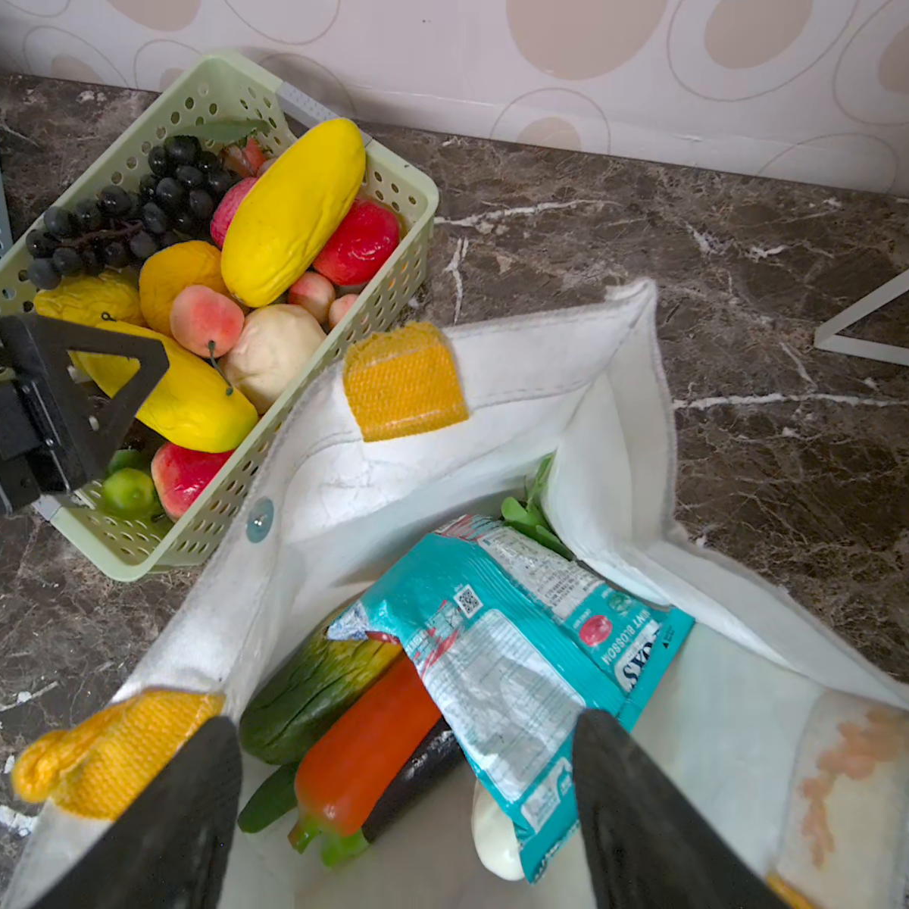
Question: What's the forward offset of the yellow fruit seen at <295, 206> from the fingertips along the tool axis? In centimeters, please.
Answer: ~27.3cm

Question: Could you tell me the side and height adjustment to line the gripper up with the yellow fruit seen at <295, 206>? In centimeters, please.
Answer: left by 6.4cm, then up by 7.3cm

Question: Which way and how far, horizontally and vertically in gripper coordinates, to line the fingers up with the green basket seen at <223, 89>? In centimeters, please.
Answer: left by 13.2cm, then up by 14.2cm

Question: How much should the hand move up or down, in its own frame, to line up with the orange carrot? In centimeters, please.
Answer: down by 15.5cm

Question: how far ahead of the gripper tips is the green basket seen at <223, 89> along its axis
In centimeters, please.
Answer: ~38.9cm

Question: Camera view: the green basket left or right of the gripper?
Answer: left

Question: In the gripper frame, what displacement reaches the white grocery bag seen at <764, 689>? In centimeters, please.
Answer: right by 12.6cm, then down by 6.2cm, then forward by 6.0cm

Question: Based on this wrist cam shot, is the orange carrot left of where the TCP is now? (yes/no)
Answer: yes

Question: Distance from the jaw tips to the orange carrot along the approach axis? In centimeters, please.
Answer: ~10.2cm

